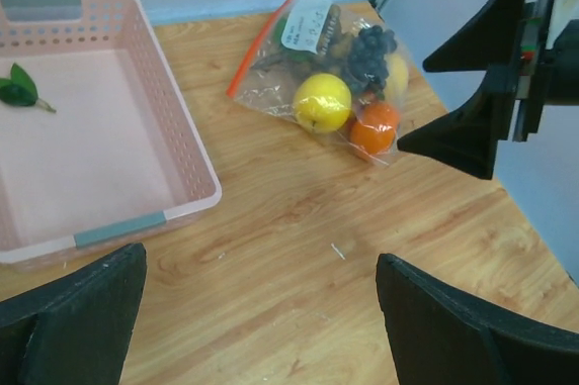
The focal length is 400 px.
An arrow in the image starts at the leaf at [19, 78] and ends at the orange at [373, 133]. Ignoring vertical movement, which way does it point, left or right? right
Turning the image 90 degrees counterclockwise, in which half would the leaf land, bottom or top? bottom
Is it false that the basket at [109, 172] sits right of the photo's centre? yes
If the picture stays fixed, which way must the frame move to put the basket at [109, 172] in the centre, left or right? left
